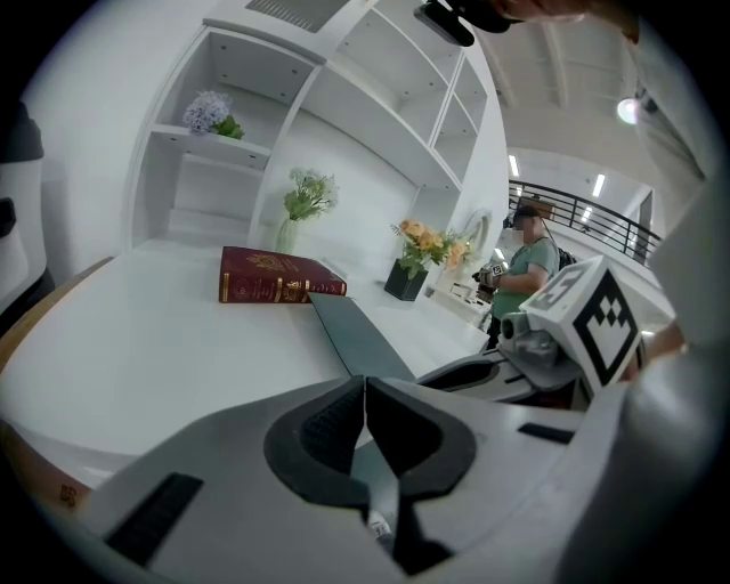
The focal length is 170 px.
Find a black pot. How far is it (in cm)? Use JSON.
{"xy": [404, 289], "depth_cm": 54.5}
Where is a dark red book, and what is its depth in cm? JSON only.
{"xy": [252, 274], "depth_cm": 22.7}
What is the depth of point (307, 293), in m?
0.29
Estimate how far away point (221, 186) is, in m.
0.39
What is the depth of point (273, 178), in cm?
46.9
